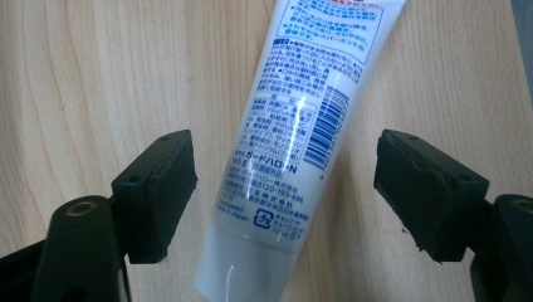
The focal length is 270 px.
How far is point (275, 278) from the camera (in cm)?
11.3
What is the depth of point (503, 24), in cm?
12.9
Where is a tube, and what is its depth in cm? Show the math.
Pixel: (296, 145)
Edges: (241, 123), (334, 162)
Size in pixels = sqrt((334 - 241)^2 + (162 - 123)^2) = 101 px
Real size ≈ 4.3 cm
Depth = focal length * real size / size in pixels = 270 * 4.3 / 101 = 11.5 cm
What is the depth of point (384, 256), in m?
0.128
